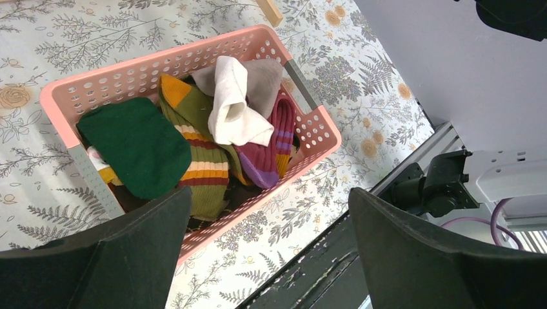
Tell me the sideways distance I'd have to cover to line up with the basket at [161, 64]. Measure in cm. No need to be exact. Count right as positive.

-13

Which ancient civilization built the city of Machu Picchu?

Machu Picchu was built by the Inca civilization.

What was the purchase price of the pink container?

Cannot be determined from the photo.

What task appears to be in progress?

Handling knitted or fabric items in a basket.

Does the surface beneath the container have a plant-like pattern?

Yes, the surface is decorated with a plant-like pattern.

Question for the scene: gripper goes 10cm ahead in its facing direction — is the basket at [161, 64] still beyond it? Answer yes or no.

yes

